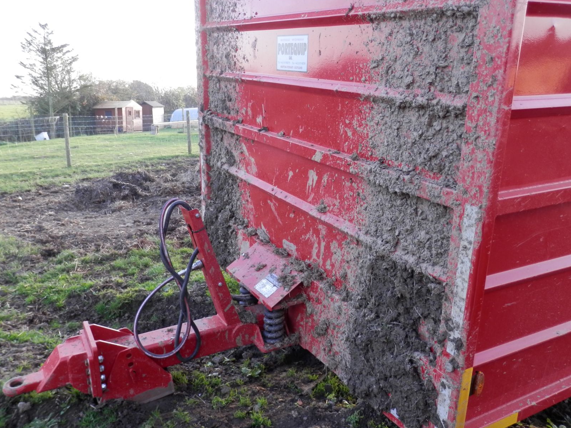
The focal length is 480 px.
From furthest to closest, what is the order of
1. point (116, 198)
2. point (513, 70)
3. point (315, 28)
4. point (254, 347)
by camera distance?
point (116, 198) > point (254, 347) > point (315, 28) > point (513, 70)

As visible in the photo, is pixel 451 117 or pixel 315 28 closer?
pixel 451 117

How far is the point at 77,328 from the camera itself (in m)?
4.09

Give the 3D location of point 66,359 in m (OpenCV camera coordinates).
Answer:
(-1.26, 0.84, 2.73)

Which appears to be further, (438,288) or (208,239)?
(208,239)

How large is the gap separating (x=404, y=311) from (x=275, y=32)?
198cm

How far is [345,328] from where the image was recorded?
279 centimetres

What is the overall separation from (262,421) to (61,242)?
4092 millimetres

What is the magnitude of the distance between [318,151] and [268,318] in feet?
3.86

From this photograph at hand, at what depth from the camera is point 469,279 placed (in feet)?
6.56

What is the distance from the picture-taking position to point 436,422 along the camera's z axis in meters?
2.24

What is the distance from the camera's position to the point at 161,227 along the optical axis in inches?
114

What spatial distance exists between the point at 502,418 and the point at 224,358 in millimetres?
1971

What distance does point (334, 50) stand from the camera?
2.65 meters

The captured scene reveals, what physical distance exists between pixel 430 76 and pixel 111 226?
18.2 ft

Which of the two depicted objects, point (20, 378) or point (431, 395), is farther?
point (20, 378)

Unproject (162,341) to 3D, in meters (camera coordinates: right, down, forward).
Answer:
(-0.78, 0.81, 3.01)

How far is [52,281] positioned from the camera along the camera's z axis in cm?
482

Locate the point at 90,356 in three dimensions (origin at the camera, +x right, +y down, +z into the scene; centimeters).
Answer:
(-112, 82, 271)

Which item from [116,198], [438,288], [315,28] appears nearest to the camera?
[438,288]

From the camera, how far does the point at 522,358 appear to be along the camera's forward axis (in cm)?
246

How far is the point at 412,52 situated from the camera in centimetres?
218

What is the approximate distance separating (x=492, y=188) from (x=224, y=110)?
262 cm
